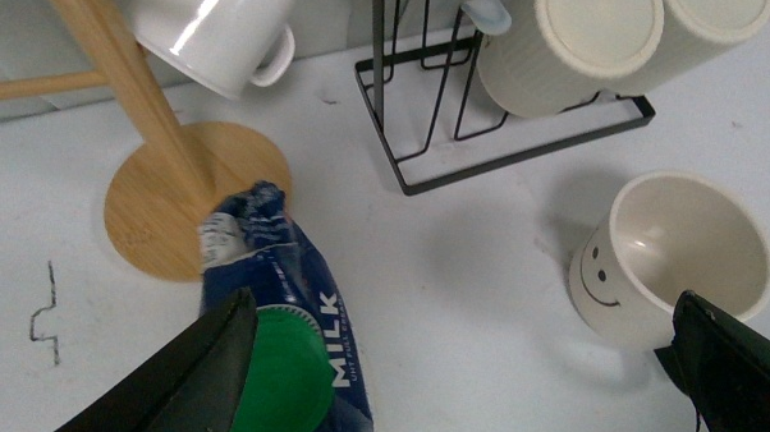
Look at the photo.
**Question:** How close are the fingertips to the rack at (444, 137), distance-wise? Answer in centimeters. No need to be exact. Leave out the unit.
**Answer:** 31

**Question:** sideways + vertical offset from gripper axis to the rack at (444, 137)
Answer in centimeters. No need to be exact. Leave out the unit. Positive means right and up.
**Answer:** 2, -10

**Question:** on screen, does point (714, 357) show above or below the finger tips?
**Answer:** below

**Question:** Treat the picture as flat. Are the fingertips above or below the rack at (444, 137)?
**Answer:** below

